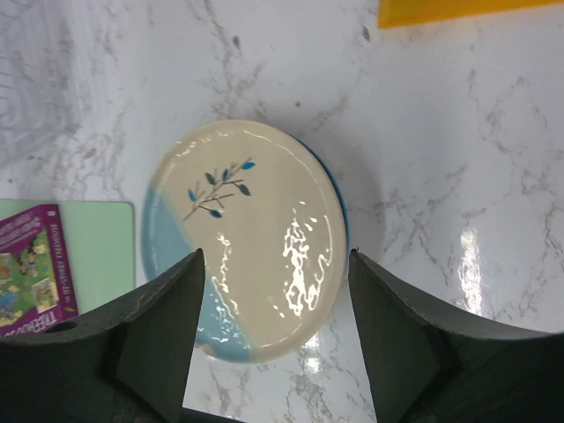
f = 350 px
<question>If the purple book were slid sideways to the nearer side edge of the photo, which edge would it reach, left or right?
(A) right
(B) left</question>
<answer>(B)</answer>
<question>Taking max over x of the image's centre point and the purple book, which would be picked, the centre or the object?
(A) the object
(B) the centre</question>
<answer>(B)</answer>
